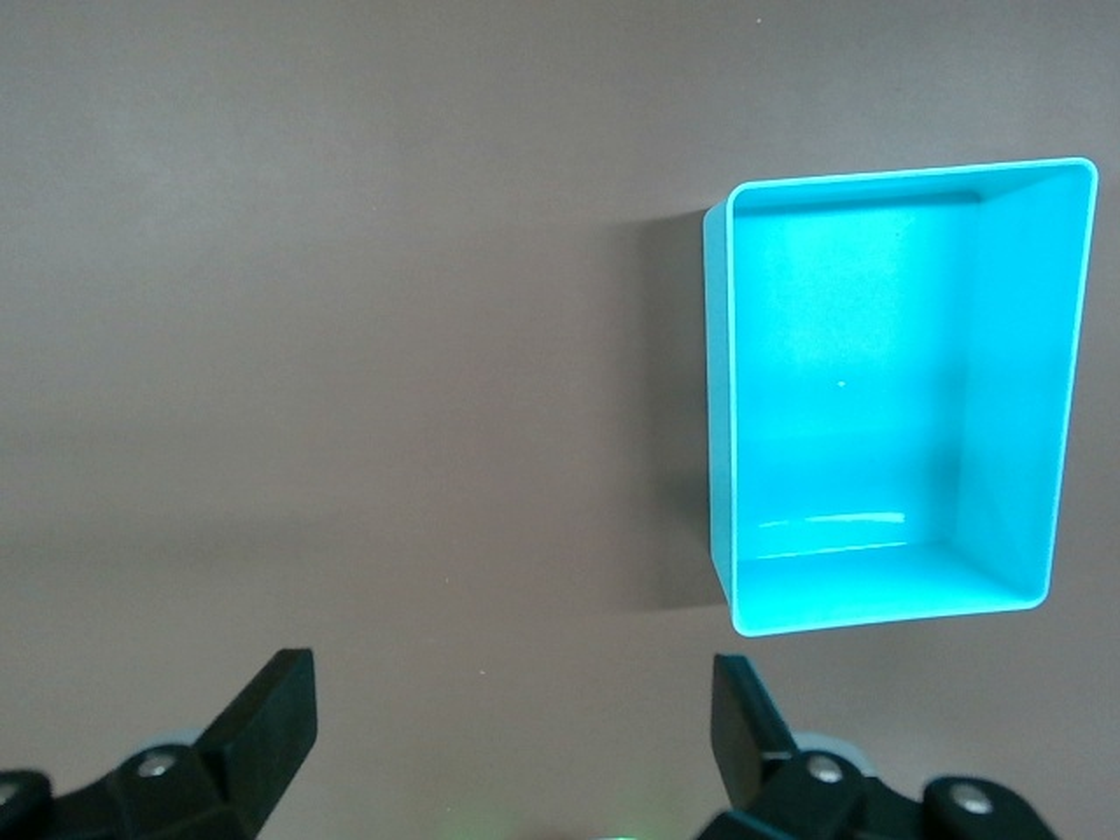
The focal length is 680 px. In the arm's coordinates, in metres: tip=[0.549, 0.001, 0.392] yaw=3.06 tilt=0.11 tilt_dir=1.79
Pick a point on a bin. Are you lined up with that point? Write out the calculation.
Bin: pixel (723, 422)
Where the gripper would land: (529, 389)
Error right in the picture: about 0.144 m
Error up in the picture: about -0.017 m
Picture right, in the arm's axes = (cos(yaw), sin(yaw)) = (cos(3.06), sin(3.06)) = (-0.997, 0.082)
Picture up, in the arm's axes = (-sin(yaw), cos(yaw)) = (-0.082, -0.997)
Move = error right * picture right + error up * picture up = 0.144 * (-0.997, 0.082) + (-0.017) * (-0.082, -0.997) = (-0.142, 0.029) m
New position = tip + move = (0.549, 0.001) + (-0.142, 0.029) = (0.407, 0.030) m
Length of the move = sqrt((-0.142)^2 + 0.029^2) = 0.145 m
Lined up (within 0.02 m)? 0.145 >= 0.02, so no
